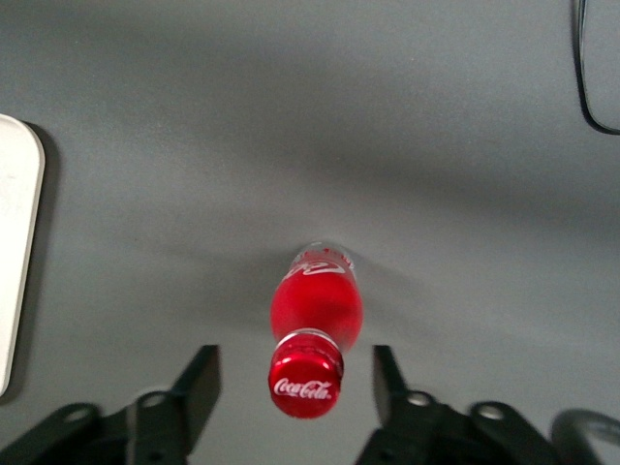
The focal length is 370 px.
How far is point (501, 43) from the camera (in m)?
0.286
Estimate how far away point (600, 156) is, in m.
0.293
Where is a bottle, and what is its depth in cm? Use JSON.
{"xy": [317, 317], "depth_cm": 17.1}
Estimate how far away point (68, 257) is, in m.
0.320
